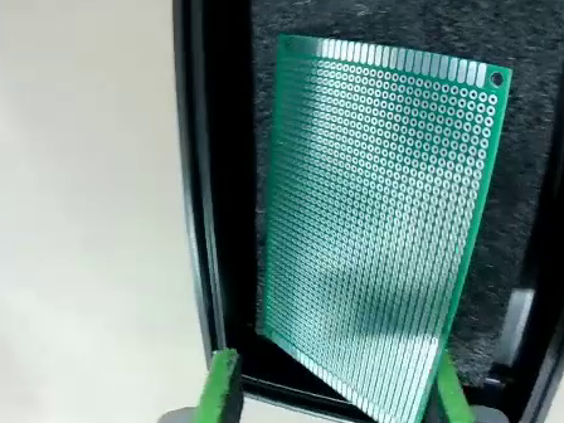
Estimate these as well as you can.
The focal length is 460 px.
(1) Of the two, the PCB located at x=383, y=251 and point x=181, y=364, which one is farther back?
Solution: point x=181, y=364
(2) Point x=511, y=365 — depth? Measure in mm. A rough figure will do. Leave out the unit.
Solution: 148
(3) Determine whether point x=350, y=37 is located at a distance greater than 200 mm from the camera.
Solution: No
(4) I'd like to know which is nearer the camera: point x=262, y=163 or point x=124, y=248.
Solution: point x=262, y=163
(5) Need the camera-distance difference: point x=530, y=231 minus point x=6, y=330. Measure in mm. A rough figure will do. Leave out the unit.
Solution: -185
